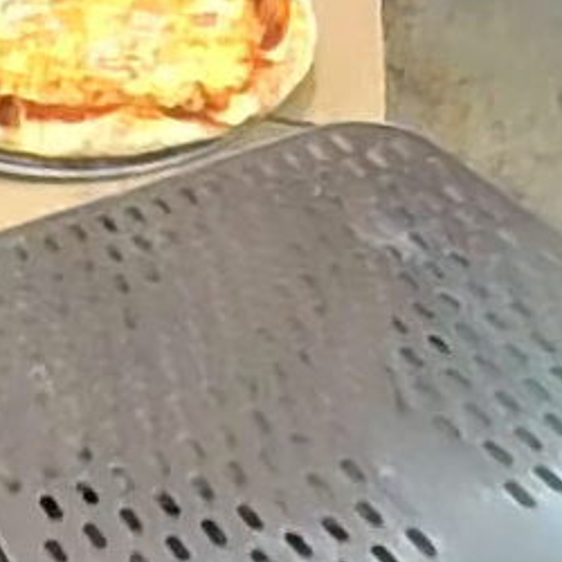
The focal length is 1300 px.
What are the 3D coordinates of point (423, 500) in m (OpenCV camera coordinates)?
(0.051, 0.079, 0.474)

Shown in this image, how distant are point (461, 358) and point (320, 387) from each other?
59 mm

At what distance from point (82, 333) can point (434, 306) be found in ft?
0.50

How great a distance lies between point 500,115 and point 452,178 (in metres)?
0.11

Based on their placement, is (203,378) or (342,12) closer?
(203,378)

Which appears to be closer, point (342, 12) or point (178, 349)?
point (178, 349)

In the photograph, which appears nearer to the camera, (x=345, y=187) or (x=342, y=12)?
(x=345, y=187)

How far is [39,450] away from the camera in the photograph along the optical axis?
48.8 cm

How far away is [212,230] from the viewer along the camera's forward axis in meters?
0.60

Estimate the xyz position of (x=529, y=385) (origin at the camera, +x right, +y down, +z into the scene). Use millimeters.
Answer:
(98, 42, 526)

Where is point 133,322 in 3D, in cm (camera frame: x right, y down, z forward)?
(-6.3, 1.8, 55.4)

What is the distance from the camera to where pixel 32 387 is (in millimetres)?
517

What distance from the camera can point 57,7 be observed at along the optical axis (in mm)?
698

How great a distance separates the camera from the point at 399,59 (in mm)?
770

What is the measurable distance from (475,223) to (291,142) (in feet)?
0.34

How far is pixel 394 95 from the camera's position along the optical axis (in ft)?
2.41

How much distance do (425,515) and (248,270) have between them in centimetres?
16.3

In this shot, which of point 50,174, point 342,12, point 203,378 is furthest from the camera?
point 342,12

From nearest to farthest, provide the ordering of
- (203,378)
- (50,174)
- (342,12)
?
(203,378) → (50,174) → (342,12)

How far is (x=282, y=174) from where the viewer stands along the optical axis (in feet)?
2.09

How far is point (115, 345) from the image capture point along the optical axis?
1.780ft

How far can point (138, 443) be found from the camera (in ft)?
1.63

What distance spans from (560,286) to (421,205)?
7.7cm
